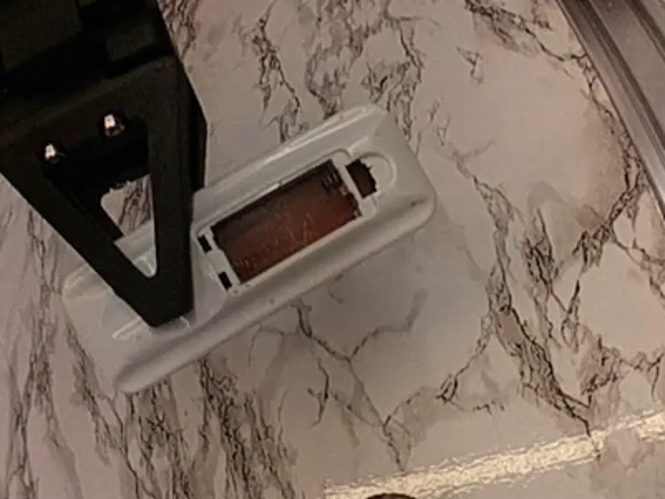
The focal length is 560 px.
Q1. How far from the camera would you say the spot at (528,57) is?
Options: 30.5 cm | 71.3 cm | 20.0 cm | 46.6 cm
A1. 30.5 cm

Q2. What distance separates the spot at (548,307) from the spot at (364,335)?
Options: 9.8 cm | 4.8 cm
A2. 9.8 cm

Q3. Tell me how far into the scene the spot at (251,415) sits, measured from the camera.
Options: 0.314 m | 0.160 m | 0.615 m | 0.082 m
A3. 0.314 m

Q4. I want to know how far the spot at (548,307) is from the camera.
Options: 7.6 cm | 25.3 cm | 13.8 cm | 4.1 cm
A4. 25.3 cm

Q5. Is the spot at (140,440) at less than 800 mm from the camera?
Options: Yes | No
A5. Yes

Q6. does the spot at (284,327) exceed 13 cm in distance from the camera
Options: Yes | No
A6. Yes

